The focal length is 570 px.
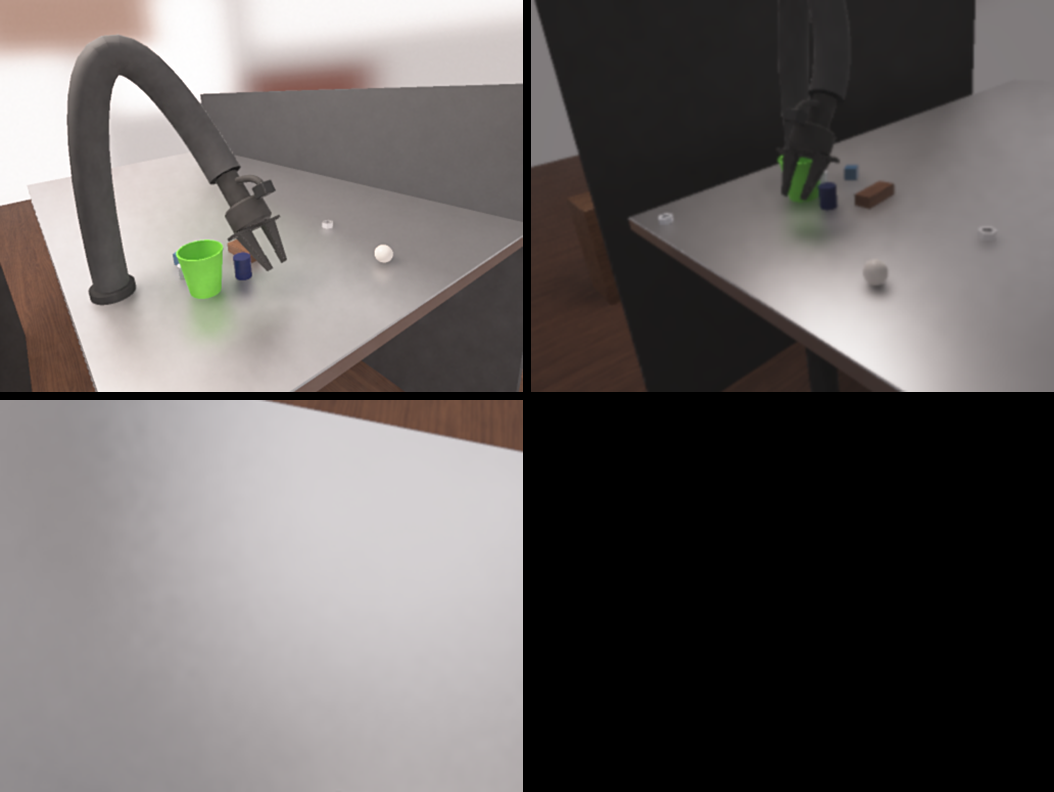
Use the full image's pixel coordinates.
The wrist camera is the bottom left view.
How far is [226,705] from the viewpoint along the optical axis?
19.4 cm

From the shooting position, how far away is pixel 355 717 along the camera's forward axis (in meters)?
0.195

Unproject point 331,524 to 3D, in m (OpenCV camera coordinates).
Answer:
(0.029, -0.030, 0.234)

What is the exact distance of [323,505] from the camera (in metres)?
0.238

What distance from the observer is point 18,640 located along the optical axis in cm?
20.1

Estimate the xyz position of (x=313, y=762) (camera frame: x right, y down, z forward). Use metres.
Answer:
(0.017, 0.054, 0.187)

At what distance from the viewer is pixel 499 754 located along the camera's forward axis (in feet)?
0.629

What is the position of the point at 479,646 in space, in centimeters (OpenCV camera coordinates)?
(8.0, 1.8, 21.1)

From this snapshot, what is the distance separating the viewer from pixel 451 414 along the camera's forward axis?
136.9cm

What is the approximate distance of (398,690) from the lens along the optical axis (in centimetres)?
20.1

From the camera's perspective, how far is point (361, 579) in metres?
0.222

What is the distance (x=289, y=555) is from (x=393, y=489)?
58mm

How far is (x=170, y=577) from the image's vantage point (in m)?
0.217
